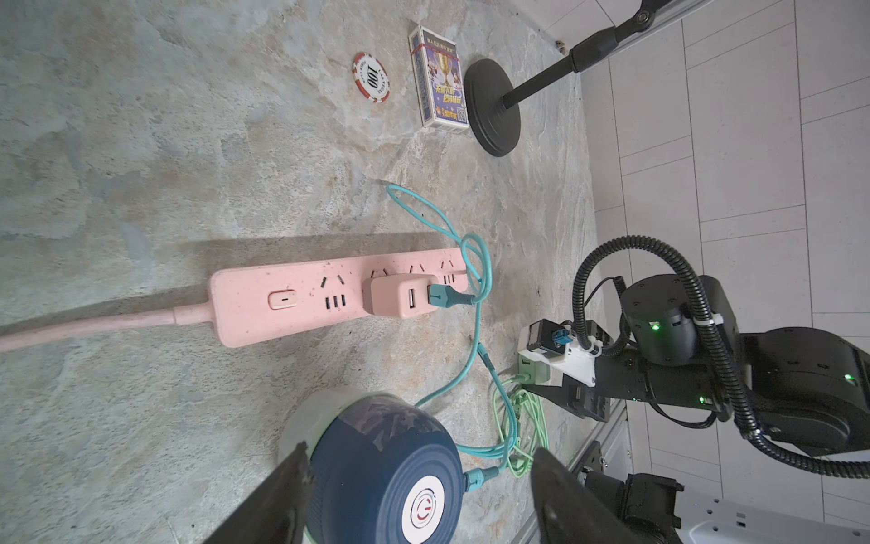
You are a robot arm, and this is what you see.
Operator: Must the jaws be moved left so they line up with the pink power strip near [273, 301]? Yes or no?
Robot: yes
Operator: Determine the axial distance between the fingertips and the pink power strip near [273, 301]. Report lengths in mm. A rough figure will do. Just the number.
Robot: 102
